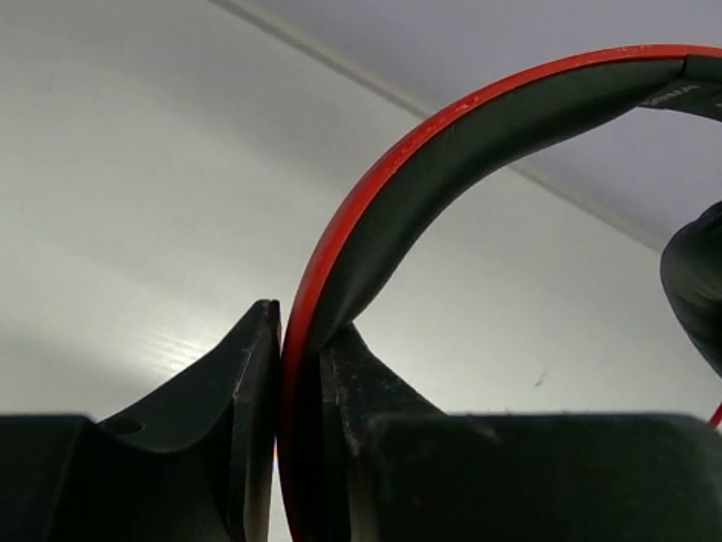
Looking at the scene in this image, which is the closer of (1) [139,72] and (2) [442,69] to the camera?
(1) [139,72]

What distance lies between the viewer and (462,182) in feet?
0.401

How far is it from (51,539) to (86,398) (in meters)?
0.354

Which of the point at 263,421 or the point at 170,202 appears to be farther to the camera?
the point at 170,202

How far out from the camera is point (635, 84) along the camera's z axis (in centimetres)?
12.6

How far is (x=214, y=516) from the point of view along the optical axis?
0.066m

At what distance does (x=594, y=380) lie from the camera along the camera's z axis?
21.65 inches

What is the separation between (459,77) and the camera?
0.513m

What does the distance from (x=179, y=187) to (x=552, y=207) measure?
14.16 inches

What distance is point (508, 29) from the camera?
0.458 m

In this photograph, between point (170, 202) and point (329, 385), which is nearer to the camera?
point (329, 385)

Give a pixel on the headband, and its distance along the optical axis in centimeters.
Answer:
(441,133), 11.8 centimeters

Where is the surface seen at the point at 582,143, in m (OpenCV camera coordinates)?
(0.202, -0.117, 0.556)

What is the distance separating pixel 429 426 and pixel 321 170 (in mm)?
450

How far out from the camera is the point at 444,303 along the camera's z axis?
0.495 m

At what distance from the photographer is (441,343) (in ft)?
1.583

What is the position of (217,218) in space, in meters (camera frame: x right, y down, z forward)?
(-0.102, -0.038, 0.421)

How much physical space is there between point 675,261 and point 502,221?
39.5 cm
